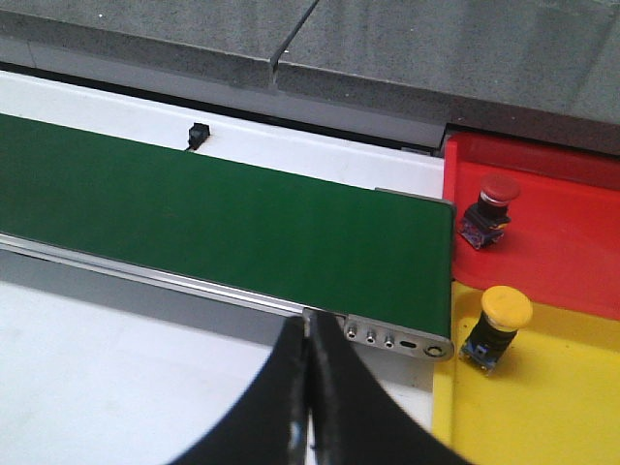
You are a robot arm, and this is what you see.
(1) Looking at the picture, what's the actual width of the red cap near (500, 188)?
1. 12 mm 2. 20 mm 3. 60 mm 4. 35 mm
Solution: 4
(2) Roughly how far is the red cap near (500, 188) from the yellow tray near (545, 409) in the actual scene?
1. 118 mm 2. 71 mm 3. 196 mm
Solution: 3
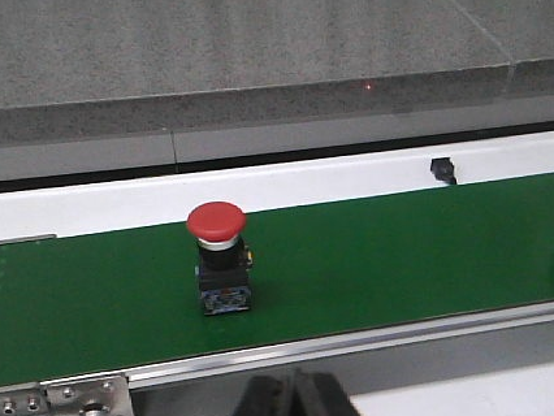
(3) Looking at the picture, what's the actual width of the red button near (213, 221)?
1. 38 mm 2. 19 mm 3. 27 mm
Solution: 1
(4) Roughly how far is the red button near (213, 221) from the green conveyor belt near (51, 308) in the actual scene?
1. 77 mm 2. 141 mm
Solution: 2
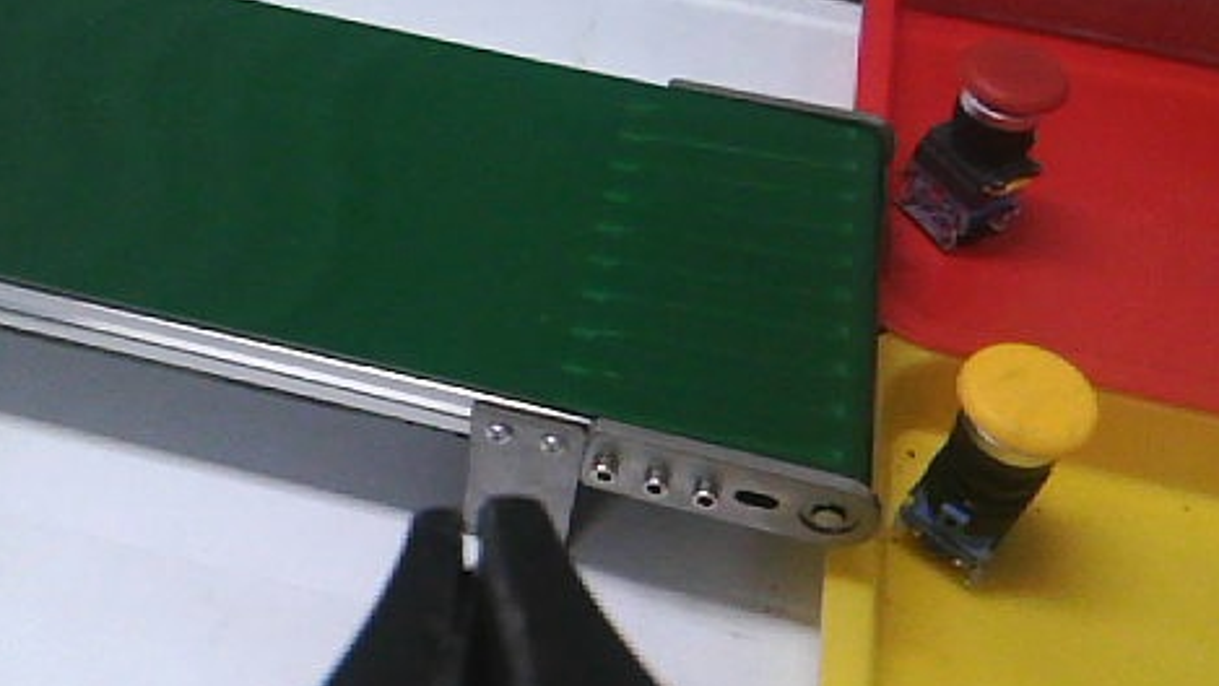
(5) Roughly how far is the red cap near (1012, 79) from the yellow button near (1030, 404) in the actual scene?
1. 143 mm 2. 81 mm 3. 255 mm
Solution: 1
